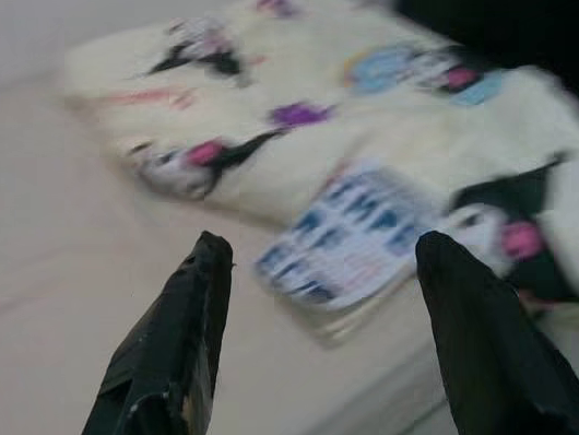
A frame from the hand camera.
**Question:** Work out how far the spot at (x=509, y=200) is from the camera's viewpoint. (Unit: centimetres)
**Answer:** 50.6

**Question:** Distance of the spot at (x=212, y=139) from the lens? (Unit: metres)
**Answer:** 0.606

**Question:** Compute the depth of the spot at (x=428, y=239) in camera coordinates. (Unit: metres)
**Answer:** 0.107

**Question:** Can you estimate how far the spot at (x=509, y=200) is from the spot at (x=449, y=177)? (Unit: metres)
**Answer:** 0.071

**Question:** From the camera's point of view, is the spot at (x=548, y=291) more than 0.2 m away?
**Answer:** Yep.

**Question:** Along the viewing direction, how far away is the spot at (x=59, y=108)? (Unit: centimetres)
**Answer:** 80.2

